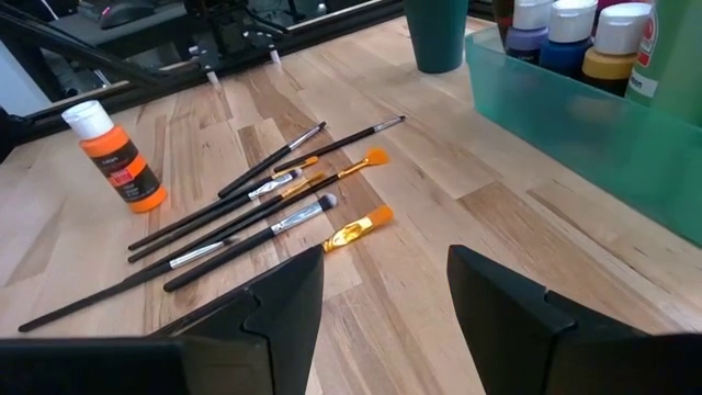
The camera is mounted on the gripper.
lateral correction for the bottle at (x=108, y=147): left
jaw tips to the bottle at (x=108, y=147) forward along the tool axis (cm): 19
